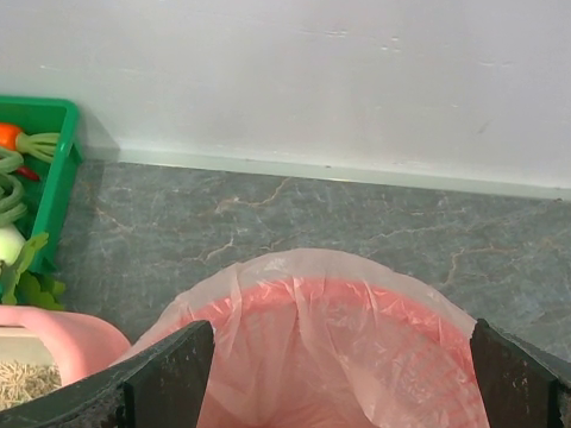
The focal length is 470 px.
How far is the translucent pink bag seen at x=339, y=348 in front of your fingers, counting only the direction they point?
Around 7.6 cm

